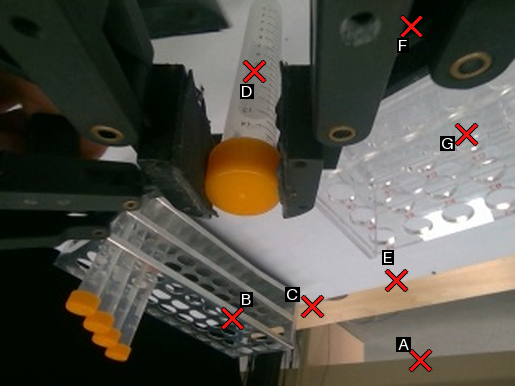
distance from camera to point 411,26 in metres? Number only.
0.060
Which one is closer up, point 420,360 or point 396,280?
point 396,280
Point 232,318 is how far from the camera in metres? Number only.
0.368
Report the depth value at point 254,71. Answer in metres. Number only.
0.114
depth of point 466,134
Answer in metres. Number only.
0.157
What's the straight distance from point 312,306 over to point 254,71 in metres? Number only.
0.452
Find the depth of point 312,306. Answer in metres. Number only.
0.508
